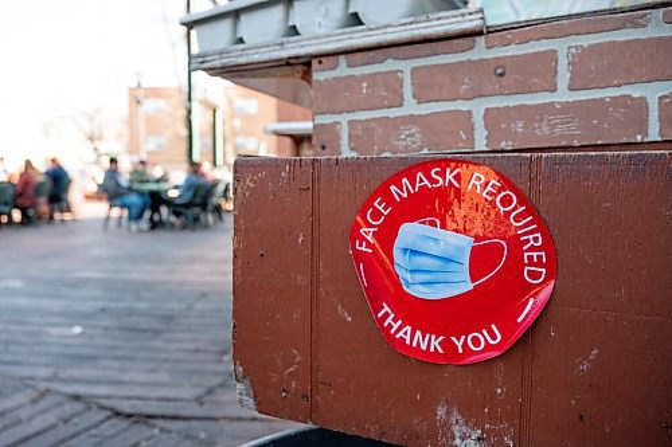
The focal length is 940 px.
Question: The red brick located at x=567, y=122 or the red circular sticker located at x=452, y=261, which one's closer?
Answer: Looks like the red circular sticker.

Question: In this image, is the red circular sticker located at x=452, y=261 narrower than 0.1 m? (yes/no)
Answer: no

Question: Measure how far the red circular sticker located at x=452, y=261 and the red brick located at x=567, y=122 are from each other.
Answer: Roughly 331 mm.

